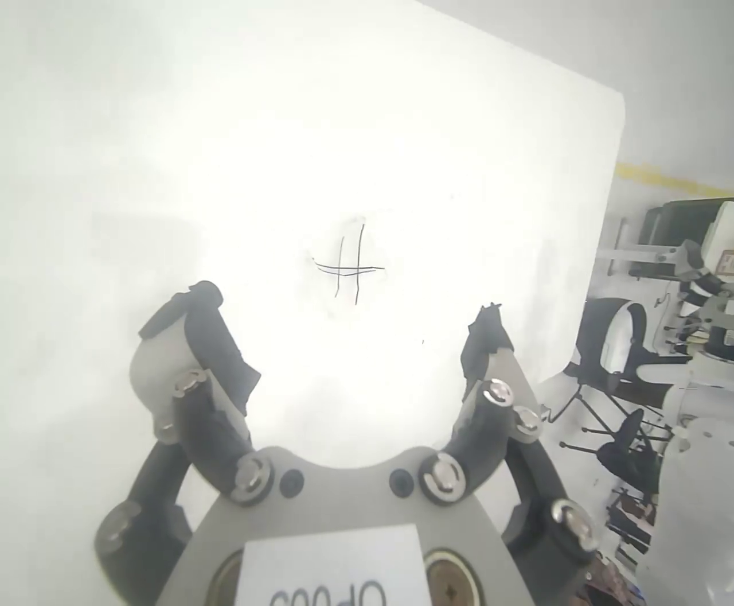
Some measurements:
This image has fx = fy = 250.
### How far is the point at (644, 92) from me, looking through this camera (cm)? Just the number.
179.4

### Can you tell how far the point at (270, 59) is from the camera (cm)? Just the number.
21.9

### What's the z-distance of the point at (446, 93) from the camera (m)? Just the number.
0.305

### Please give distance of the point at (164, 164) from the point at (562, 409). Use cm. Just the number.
338.7

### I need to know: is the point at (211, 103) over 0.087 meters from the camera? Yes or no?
Yes.

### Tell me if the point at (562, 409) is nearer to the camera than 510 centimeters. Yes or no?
Yes.

